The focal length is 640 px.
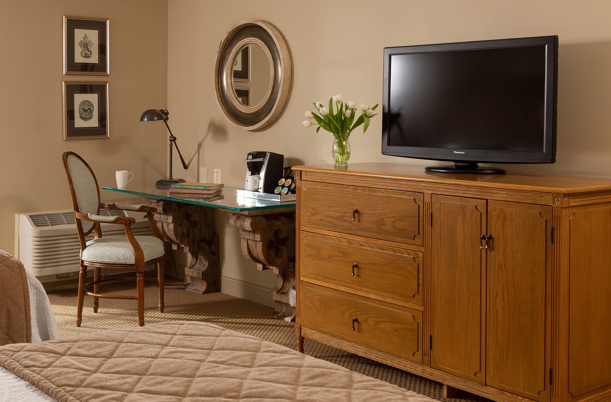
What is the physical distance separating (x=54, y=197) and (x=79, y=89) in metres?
0.81

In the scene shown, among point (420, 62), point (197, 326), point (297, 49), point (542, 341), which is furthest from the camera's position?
point (297, 49)

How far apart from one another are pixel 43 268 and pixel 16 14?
5.74 feet

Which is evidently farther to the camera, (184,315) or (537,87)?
(184,315)

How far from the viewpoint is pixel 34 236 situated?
4.30 metres

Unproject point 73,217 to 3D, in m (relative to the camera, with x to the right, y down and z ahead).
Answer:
(-1.68, 0.12, 4.59)

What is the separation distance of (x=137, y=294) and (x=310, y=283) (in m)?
1.21

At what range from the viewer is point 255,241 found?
3.69m

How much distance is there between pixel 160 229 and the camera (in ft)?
14.3

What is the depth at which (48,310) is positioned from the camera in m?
2.72

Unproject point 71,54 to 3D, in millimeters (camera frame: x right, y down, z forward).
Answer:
(-1684, -1056, 4589)

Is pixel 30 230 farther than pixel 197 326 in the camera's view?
Yes

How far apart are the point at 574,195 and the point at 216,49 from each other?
2.95 metres

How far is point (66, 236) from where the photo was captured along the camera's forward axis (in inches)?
174

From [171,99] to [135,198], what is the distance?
0.83 m

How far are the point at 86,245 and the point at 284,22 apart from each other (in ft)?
6.03

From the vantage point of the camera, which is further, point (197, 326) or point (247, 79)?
point (247, 79)

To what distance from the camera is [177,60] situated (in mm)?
4962

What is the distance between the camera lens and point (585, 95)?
8.77ft

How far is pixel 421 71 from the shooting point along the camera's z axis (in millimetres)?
2952

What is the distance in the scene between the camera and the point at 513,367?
2402 millimetres

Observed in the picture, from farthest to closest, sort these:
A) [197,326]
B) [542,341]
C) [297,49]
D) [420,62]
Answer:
1. [297,49]
2. [420,62]
3. [542,341]
4. [197,326]

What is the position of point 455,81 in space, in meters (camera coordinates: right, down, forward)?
(0.66, -0.52, 2.83)
